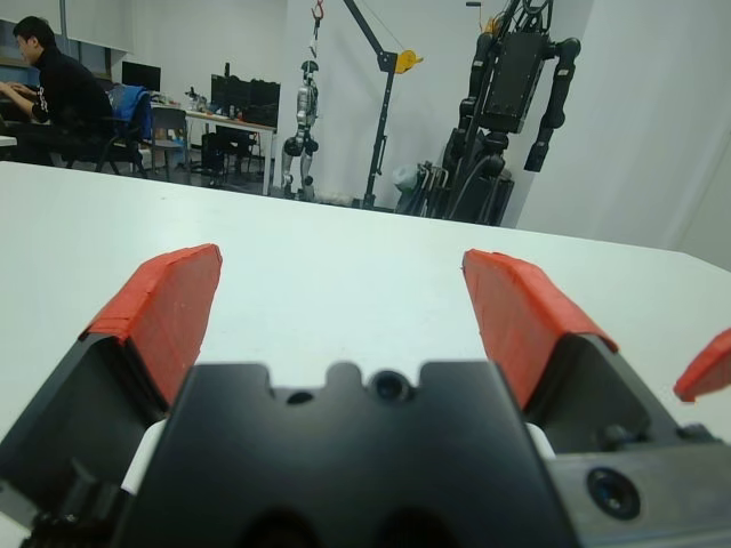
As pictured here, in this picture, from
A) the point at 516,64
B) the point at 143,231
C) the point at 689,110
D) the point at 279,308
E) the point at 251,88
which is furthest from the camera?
the point at 251,88

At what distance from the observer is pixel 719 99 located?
1.93 meters

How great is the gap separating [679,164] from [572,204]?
659mm

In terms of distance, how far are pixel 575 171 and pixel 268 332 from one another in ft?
8.53

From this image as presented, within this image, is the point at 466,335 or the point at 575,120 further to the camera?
the point at 575,120

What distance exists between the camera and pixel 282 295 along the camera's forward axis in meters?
0.30

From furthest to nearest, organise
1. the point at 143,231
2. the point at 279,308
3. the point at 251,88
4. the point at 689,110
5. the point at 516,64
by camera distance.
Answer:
the point at 251,88 → the point at 689,110 → the point at 516,64 → the point at 143,231 → the point at 279,308

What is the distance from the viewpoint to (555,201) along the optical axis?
228.3 centimetres

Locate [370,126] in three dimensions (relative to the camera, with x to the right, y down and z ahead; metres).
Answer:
(0.206, -1.315, 2.785)

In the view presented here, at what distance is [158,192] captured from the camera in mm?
543

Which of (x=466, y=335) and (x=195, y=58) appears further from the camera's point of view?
(x=195, y=58)

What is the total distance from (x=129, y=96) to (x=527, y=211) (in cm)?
277.6

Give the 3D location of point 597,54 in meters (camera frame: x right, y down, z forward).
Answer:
(1.446, -1.340, 1.920)

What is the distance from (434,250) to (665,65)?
255.0 cm

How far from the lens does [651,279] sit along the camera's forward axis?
51.6cm

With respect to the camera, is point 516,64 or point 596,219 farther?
point 596,219

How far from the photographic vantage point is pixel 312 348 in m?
0.24

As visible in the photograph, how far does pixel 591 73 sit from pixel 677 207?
107.9cm

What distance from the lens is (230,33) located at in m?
3.10

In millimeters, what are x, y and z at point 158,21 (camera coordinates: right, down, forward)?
(-1717, -2453, 3098)

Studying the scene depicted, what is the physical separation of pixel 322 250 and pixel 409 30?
282.0 cm

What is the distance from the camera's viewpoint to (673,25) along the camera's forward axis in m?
1.81

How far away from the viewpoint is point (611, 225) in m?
2.31
